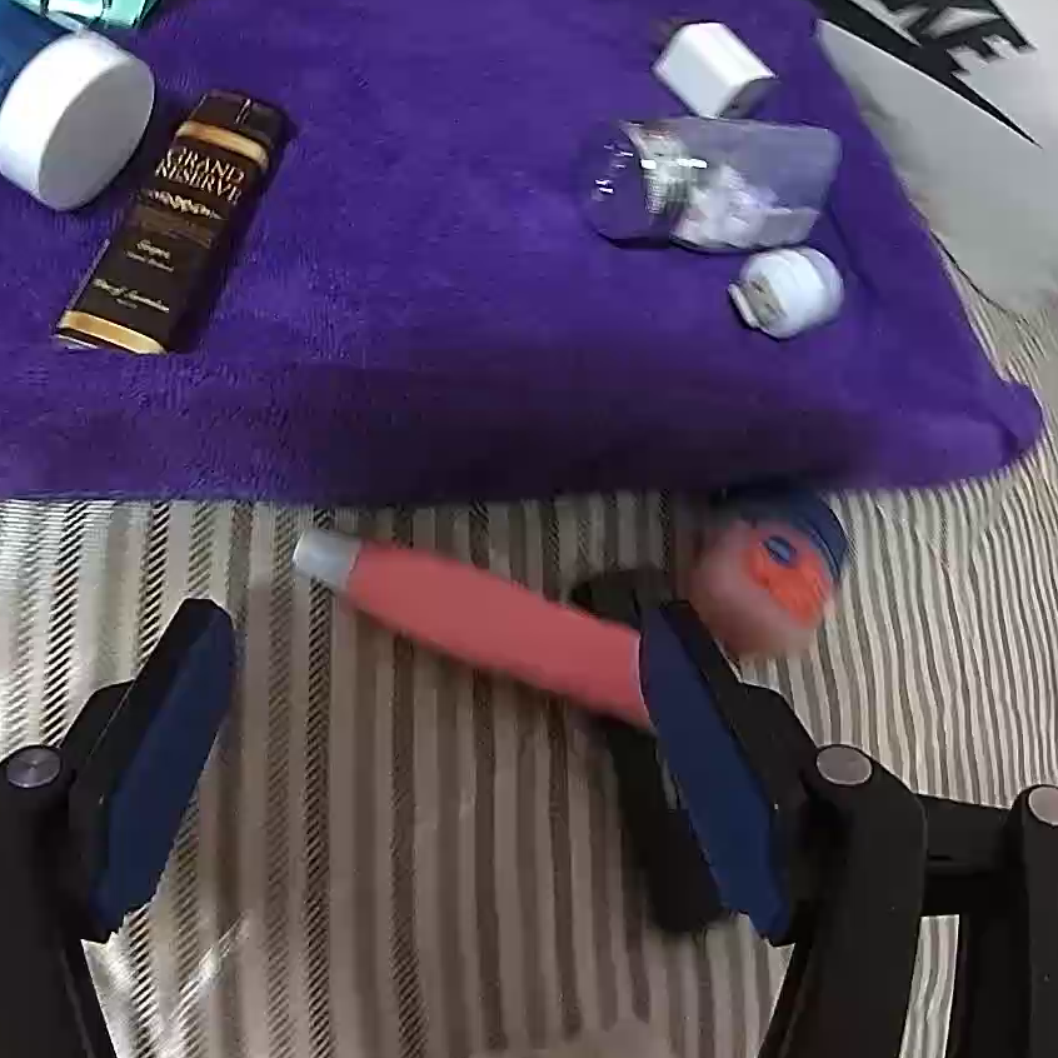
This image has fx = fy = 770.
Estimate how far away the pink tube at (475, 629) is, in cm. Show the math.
Actual span ≈ 1.6 cm
Endpoints: (463, 661), (497, 576)
Apparent span = √((497 − 463)² + (661 − 576)²) = 92 px
Distance = focal length × actual span / apparent span = 770 × 1.6 / 92 = 13.4 cm
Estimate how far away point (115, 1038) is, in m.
0.090
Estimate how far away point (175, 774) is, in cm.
8.4
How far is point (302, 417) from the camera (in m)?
0.116
